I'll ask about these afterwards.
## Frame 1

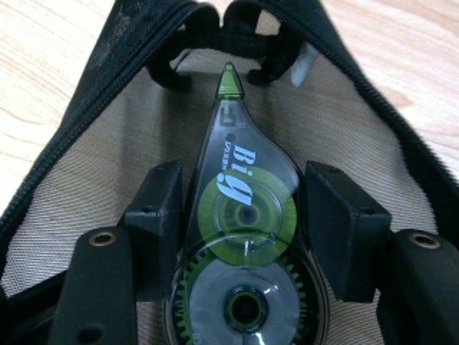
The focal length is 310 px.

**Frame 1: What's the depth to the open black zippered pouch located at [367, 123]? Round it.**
about 16 cm

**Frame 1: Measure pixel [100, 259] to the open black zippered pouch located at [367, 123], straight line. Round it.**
about 14 cm

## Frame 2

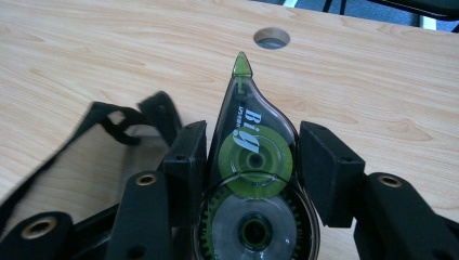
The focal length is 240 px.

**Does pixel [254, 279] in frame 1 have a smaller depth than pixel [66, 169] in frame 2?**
yes

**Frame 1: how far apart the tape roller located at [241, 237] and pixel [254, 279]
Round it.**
about 1 cm

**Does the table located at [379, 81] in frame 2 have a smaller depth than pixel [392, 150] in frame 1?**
no

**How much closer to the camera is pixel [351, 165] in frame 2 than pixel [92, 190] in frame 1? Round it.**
7 cm

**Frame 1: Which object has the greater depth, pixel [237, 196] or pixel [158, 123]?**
pixel [158, 123]

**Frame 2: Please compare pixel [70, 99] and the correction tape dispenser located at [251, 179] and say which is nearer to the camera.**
the correction tape dispenser located at [251, 179]

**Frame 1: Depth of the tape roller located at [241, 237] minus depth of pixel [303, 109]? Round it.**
about -8 cm

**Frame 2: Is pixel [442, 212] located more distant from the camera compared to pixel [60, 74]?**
no

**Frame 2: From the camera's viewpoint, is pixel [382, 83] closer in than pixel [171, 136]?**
no

